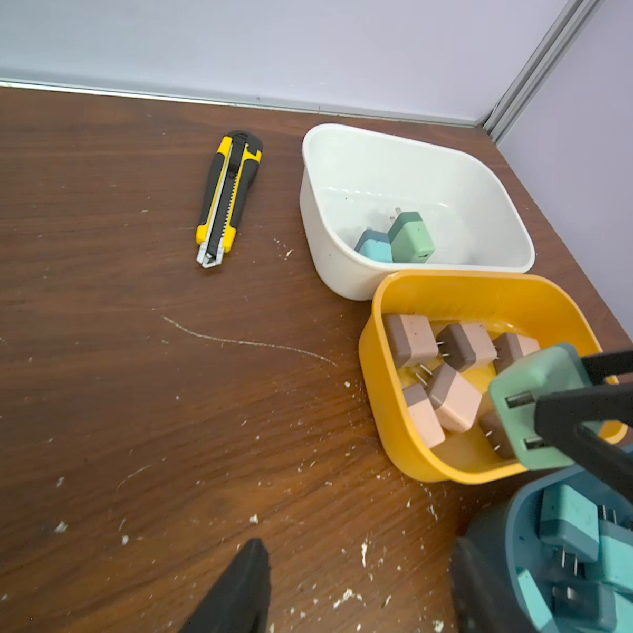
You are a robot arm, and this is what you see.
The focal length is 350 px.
| the white bin at pixel column 369, row 172 distance (gripper tips) (centimeters) | 38.7 |
| required lateral move for the yellow bin at pixel column 520, row 304 | right |
| the yellow bin at pixel column 520, row 304 offset from the gripper tips along pointing direction (centimeters) | 30.2 |
